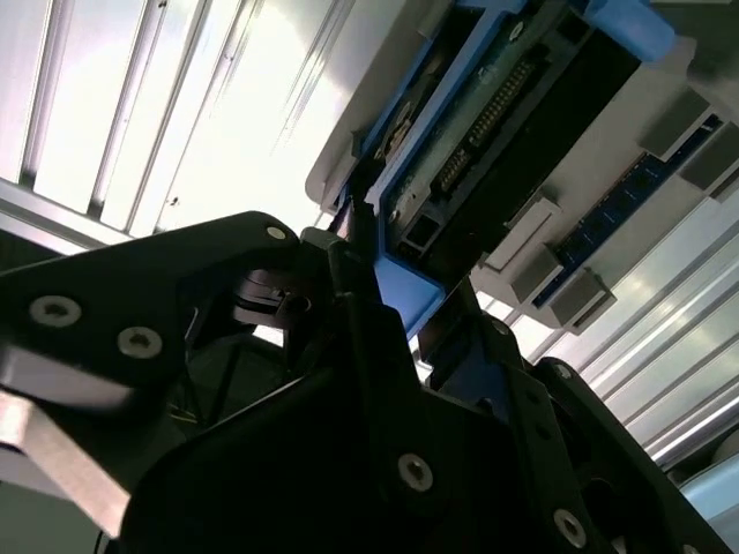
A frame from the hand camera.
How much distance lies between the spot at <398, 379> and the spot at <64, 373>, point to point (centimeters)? about 5.1 centimeters
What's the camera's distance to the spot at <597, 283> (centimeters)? about 28.8 centimeters
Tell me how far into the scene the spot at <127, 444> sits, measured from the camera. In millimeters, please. about 65 millimeters
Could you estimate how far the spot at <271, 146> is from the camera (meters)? about 0.262 meters
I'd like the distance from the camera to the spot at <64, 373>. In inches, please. about 2.4 inches
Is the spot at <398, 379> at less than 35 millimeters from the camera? nope
